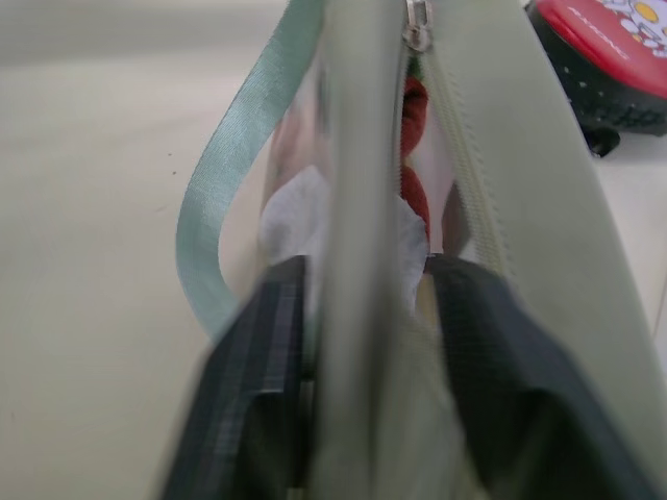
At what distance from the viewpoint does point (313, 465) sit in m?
0.070

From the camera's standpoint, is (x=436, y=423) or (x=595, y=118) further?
(x=595, y=118)

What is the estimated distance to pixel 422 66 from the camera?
4.00 inches

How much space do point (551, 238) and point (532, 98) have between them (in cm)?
3.5

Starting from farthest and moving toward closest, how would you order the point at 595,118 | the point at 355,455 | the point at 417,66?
the point at 595,118, the point at 417,66, the point at 355,455

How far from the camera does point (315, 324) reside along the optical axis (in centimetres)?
7.9

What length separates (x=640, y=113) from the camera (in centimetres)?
32.8

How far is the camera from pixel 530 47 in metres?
0.102

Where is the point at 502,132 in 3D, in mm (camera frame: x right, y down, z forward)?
(42, -28, 97)

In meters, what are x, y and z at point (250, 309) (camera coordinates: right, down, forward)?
(-0.013, 0.010, 0.071)

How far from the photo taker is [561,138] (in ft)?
0.314

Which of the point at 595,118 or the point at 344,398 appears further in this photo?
the point at 595,118

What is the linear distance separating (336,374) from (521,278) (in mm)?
46

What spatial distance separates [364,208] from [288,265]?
2.0cm

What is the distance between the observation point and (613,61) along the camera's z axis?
0.303 m

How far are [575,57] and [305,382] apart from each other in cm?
34.1

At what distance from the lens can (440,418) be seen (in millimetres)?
74

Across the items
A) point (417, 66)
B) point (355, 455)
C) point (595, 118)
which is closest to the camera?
point (355, 455)

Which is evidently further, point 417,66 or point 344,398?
point 417,66

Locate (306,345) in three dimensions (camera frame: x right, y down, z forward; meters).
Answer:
(-0.004, 0.018, 0.077)

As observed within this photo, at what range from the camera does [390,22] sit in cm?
9.6

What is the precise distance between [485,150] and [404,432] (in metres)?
0.065
